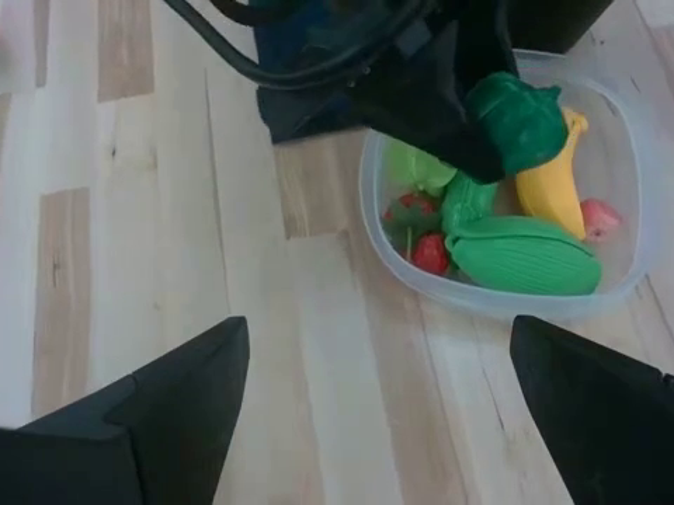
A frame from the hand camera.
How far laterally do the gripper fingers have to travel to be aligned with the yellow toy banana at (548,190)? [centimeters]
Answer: About 11.9 centimeters to the right, I think.
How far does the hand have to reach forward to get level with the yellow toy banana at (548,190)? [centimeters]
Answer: About 18.3 centimeters along the axis.
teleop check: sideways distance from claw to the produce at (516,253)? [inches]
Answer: 3.4 inches to the right, more or less.
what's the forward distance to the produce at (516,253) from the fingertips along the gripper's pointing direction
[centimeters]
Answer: Around 13.7 centimeters forward.
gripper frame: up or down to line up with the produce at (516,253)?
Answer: Move down.
